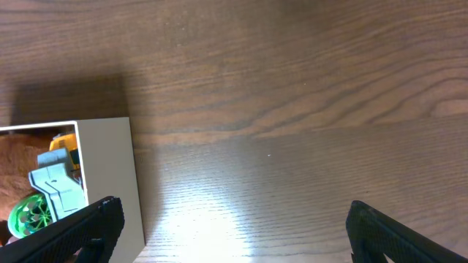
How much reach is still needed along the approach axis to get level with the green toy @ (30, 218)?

The green toy @ (30, 218) is 0.125 m ahead.

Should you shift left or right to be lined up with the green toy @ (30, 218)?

Left, as far as I can tell.

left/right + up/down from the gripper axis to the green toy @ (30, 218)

It's 0.226 m to the left and 0.128 m down.

